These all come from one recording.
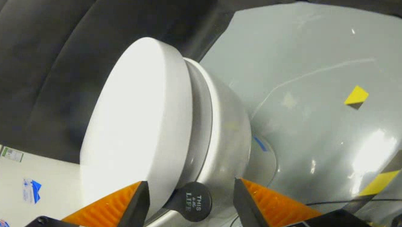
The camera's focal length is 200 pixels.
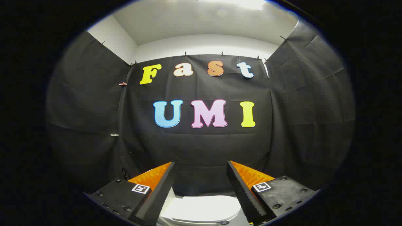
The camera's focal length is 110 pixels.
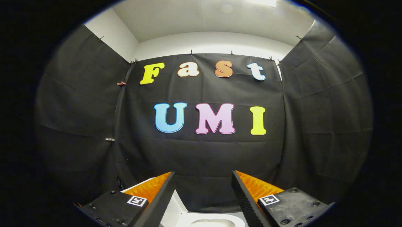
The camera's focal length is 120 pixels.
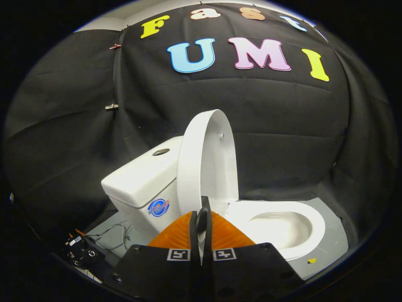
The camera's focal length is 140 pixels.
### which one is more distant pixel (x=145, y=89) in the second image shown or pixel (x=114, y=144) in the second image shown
pixel (x=145, y=89) in the second image shown

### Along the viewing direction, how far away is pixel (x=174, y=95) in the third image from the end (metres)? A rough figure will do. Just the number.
1.14

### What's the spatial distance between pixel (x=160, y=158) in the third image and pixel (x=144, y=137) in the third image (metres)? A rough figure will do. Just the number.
0.27

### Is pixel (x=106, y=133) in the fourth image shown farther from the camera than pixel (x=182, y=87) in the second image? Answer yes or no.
No

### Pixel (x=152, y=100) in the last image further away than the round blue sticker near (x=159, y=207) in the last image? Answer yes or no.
Yes

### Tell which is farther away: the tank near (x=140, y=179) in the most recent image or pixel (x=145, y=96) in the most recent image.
pixel (x=145, y=96) in the most recent image

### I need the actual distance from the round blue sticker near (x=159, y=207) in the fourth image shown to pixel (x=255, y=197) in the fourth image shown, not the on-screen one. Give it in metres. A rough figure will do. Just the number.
0.91

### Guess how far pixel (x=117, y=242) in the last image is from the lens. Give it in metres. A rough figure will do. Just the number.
0.61

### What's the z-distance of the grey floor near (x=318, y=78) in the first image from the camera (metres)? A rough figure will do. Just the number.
0.43

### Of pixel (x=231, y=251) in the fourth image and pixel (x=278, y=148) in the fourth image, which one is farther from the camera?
pixel (x=278, y=148) in the fourth image

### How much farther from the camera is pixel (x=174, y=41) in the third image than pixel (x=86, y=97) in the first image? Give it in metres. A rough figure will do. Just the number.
0.91

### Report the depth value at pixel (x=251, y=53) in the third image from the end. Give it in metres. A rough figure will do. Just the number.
1.44

